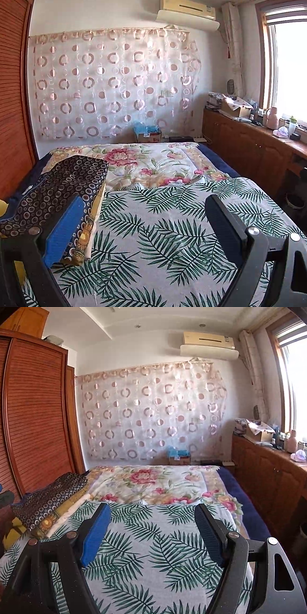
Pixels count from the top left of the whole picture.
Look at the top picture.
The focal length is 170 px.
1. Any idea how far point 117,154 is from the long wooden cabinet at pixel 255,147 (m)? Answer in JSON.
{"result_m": 1.28}
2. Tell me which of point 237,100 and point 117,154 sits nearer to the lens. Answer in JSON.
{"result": "point 117,154"}
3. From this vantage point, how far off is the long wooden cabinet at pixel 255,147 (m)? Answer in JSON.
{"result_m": 1.40}
